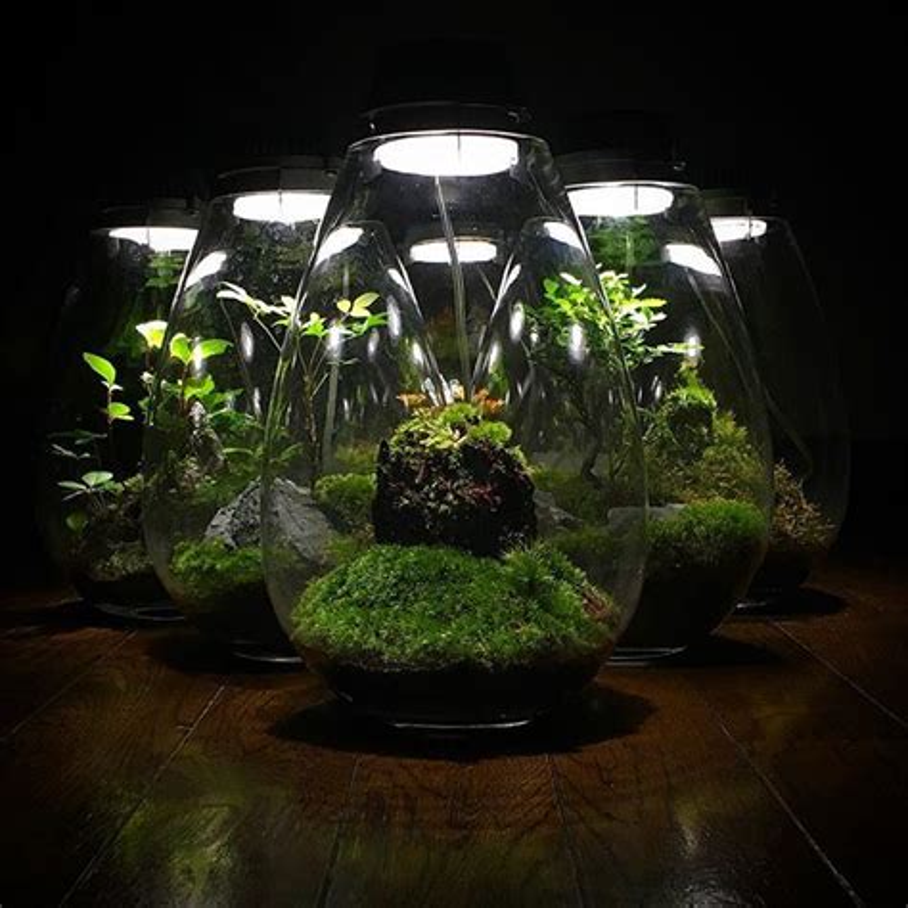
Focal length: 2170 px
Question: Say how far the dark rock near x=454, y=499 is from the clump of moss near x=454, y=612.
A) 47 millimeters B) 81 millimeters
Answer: A) 47 millimeters

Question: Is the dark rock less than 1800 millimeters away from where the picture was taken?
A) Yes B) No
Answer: A) Yes

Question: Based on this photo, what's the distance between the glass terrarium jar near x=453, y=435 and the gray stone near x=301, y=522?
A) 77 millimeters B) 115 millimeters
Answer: A) 77 millimeters

